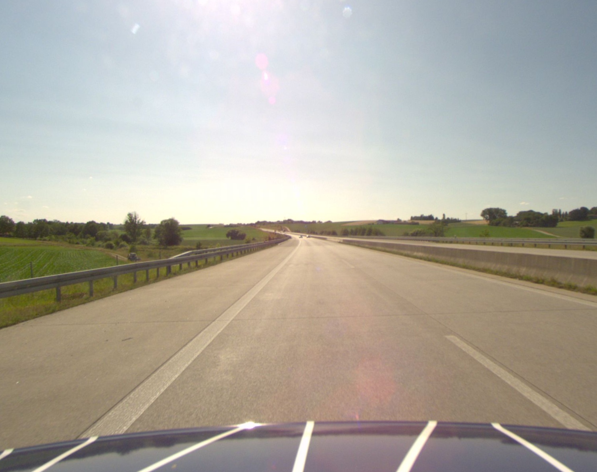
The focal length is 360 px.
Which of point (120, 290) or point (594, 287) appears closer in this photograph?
point (594, 287)

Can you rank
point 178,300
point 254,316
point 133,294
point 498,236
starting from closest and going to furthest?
1. point 254,316
2. point 178,300
3. point 133,294
4. point 498,236

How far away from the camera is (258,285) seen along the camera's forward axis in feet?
40.7

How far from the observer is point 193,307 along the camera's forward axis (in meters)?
8.89

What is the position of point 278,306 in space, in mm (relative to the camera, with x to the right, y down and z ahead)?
(-448, 1693, 8602)

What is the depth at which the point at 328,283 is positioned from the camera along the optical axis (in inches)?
483

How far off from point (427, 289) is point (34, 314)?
33.7ft

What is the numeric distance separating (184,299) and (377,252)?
22.0m

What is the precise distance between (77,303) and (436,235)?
2420 inches

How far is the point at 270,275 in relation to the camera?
1553cm

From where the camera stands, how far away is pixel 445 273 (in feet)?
45.8

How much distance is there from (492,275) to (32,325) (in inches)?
528

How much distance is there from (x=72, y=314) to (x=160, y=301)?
2.06 metres

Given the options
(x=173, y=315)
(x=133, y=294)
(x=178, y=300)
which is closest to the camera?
(x=173, y=315)

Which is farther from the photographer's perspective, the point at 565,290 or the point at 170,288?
the point at 170,288

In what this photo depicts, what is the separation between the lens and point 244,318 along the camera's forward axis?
7559mm

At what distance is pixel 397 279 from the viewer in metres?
12.9

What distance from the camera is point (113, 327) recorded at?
7251 millimetres

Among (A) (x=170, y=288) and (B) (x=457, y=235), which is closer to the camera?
(A) (x=170, y=288)

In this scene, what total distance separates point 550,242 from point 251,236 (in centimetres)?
5785

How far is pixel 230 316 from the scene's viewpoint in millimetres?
7800

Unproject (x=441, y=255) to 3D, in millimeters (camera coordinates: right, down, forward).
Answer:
(7490, 1034, 18577)

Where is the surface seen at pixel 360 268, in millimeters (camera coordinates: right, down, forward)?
(2971, 1567, 16979)
